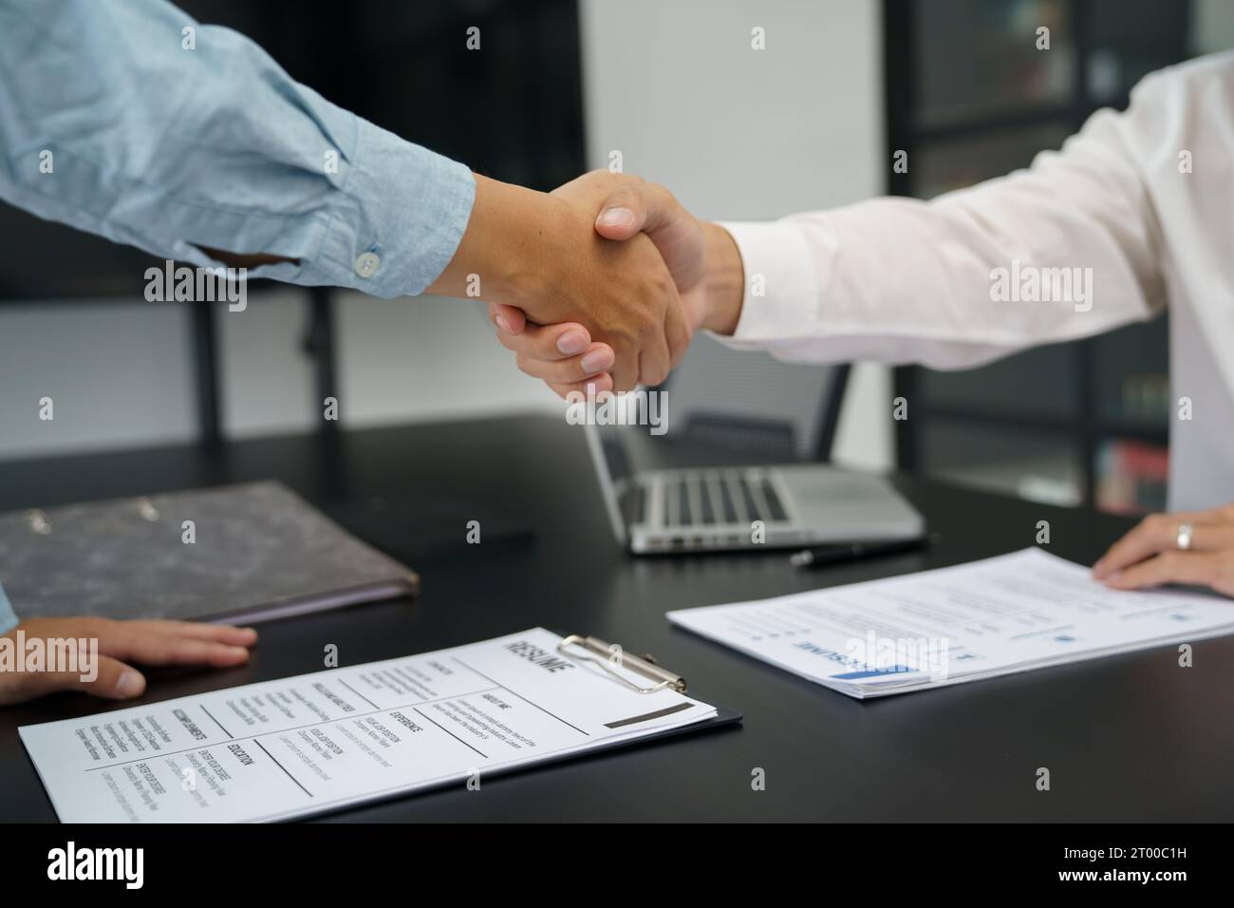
The breadth of the white shirt sleeve at (973, 255) is about 15.7 cm.
The actual length of the resume paper at (345, 736) is close to 31.3 cm.
In camera coordinates, the white shirt sleeve at (973, 255) has a depth of 129.9 cm.
